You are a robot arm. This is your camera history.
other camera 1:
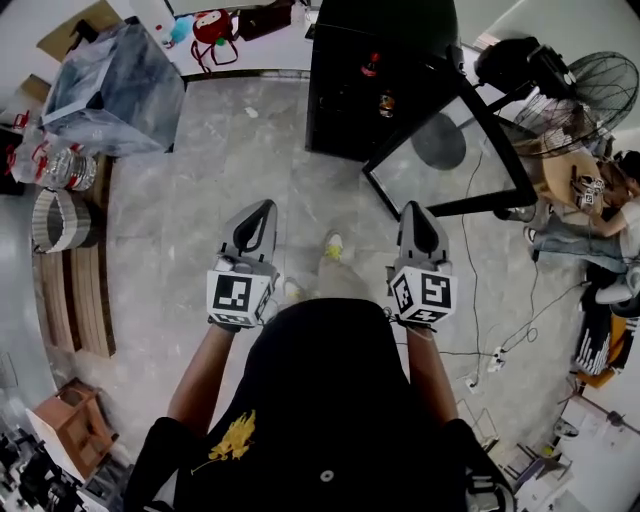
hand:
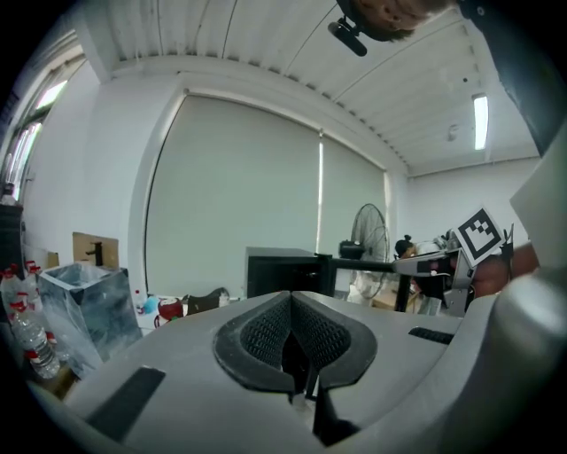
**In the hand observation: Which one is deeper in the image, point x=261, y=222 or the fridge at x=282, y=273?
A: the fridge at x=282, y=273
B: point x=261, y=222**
B

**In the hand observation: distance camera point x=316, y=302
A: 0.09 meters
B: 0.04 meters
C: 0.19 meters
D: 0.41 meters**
A

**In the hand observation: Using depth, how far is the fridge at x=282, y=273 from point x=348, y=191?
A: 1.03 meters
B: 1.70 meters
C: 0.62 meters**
B

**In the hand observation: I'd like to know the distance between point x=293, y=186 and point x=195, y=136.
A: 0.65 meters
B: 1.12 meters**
B

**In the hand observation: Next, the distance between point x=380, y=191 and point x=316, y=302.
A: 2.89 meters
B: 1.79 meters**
A

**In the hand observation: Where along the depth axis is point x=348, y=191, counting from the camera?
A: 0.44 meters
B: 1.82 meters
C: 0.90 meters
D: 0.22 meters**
B

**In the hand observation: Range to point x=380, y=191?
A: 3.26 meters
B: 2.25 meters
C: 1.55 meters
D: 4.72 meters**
B

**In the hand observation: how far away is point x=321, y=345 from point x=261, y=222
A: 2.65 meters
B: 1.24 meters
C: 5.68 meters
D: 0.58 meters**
B

